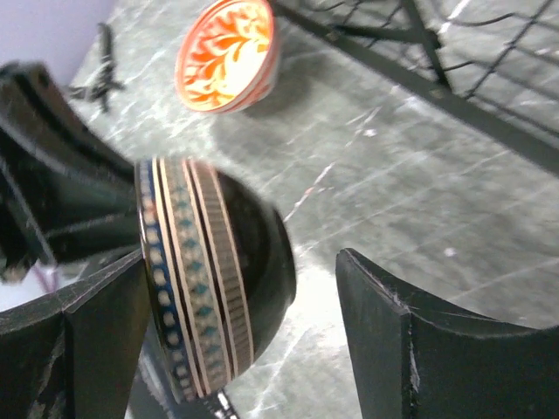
Prompt: Along the viewing direction, how far away is the surface at (7, 160)?
Response: 16.8 cm

Prompt: Along the viewing direction, how far away is the surface at (459, 380)?
Response: 5.9 cm

Prompt: Along the viewing direction, how far away is the surface at (255, 200)?
Response: 16.6 cm

